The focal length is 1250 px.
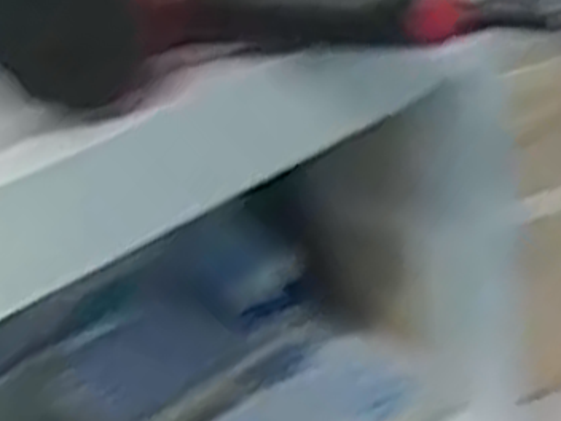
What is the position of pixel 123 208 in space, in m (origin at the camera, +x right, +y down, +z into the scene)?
(-0.067, -0.001, 0.563)

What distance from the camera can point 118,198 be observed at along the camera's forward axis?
562 mm

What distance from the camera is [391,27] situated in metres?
0.501

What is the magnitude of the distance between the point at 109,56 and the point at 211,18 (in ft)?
0.141

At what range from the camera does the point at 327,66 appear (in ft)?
1.700

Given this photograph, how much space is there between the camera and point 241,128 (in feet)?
1.771

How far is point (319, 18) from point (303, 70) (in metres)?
0.027

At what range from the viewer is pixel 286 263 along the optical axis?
0.855m

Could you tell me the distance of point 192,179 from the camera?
549mm

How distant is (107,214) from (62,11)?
0.101 m

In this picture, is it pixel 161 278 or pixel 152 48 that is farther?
pixel 161 278

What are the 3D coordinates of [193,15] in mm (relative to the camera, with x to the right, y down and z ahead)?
(-34, -78, 518)

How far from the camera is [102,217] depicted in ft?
1.858

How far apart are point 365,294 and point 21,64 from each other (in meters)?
0.396

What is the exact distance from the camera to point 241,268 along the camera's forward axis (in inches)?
33.80

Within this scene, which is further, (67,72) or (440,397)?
(440,397)

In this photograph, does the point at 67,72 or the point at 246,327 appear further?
the point at 246,327

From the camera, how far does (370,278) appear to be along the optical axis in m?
0.841

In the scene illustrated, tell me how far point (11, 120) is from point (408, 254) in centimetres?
36.4

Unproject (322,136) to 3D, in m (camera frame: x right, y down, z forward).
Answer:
(0.018, -0.032, 0.542)

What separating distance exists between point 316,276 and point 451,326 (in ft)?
0.340
